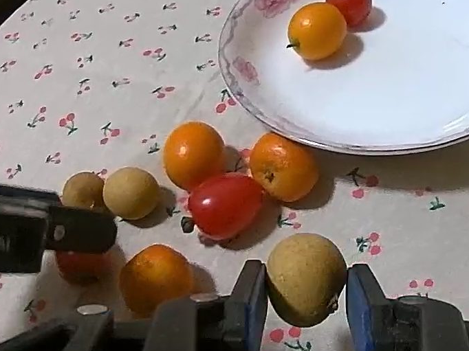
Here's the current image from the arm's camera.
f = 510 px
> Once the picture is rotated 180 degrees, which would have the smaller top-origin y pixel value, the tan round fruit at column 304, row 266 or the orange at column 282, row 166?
the tan round fruit
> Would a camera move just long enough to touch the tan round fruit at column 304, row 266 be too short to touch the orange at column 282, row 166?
yes
